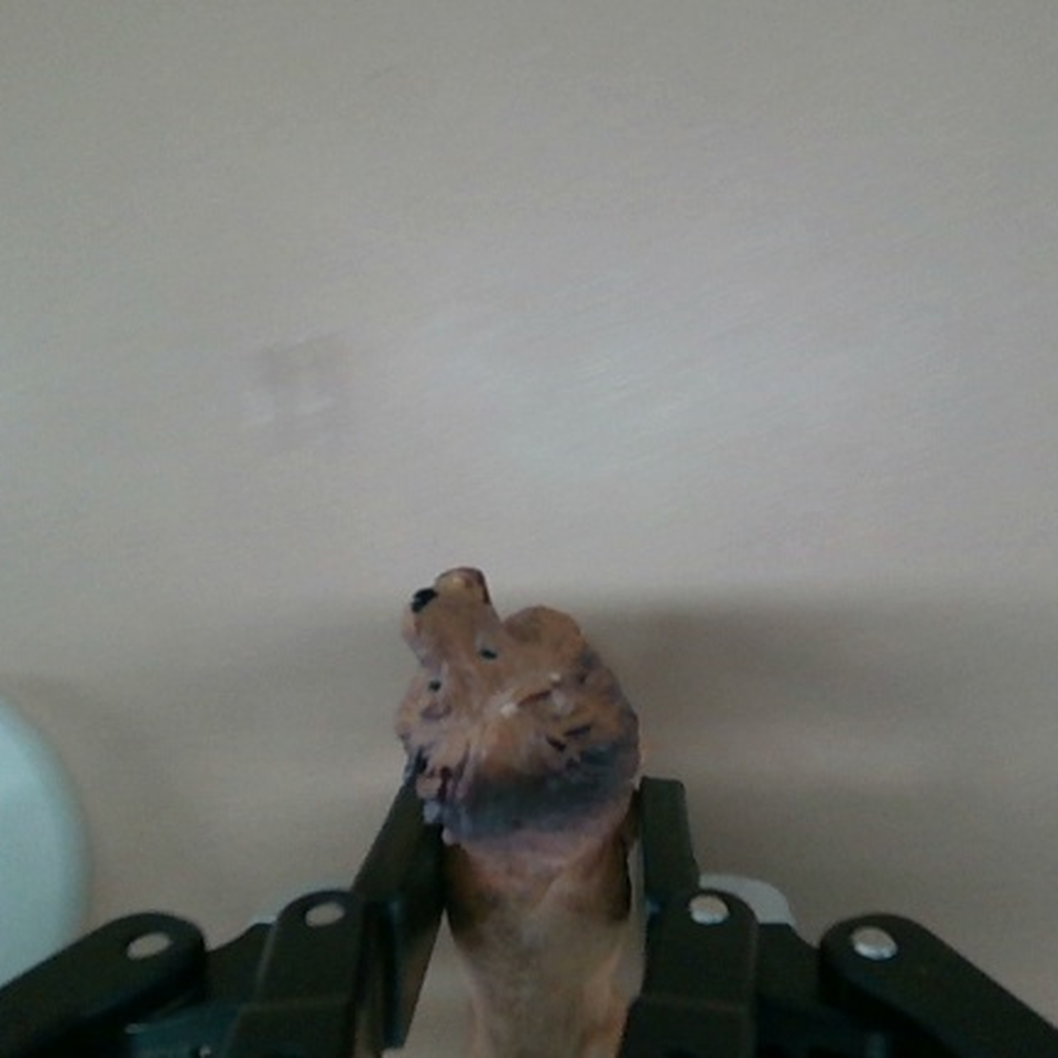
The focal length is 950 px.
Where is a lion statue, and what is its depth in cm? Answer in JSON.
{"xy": [517, 740], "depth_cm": 12.9}
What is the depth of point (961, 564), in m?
0.237
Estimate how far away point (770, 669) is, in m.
0.239
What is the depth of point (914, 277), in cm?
23.9
